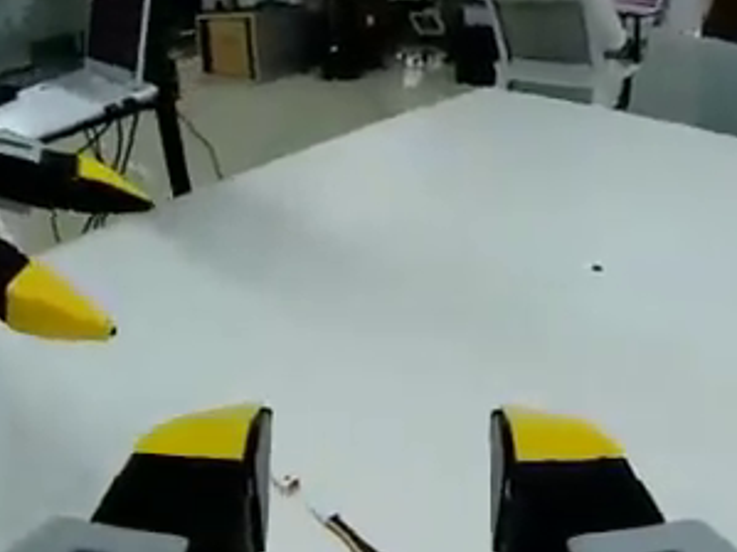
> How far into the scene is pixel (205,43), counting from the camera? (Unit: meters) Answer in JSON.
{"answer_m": 4.939}
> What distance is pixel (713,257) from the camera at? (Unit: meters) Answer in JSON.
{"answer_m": 0.476}
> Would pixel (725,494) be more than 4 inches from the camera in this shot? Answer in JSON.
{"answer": true}
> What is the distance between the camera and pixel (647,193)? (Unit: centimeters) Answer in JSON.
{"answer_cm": 61.9}
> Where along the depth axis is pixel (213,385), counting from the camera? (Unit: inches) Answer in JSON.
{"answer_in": 14.9}
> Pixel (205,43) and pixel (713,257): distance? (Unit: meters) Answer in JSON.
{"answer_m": 5.500}
